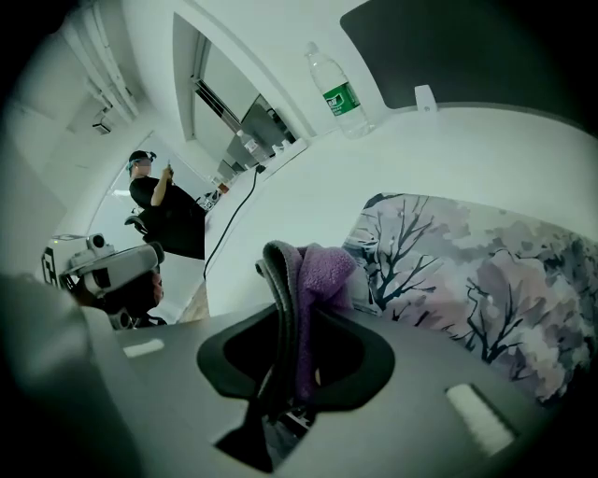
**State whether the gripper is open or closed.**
The gripper is closed around the folded cloth.

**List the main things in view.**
A folded cloth, a plastic bottle, a patterned mat, a dark screen, a cable and a person are in view on or around a white table.

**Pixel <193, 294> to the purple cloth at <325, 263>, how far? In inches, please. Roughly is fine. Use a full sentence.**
The actual distance between pixel <193, 294> and the purple cloth at <325, 263> is close to 129 inches.

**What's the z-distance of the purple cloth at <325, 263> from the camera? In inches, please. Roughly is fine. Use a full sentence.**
Measured from the camera, the purple cloth at <325, 263> is 4 inches away.

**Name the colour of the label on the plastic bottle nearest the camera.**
Green

